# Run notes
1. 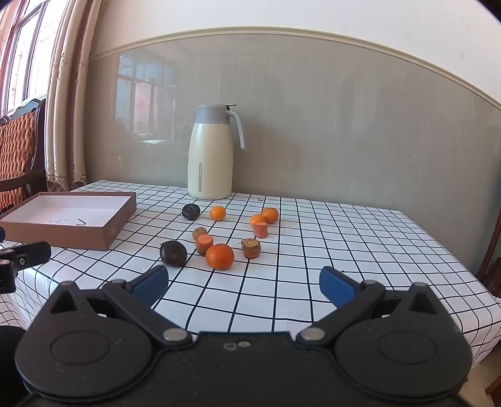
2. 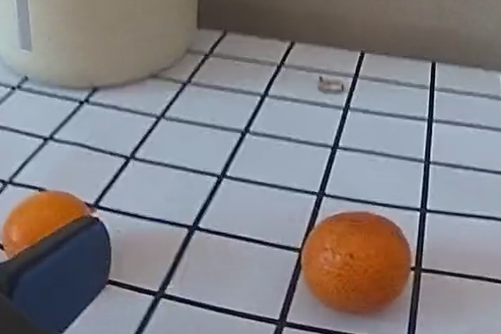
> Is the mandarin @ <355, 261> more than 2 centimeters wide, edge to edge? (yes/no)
yes
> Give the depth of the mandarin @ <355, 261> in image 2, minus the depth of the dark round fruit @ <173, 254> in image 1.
-11.8 centimeters
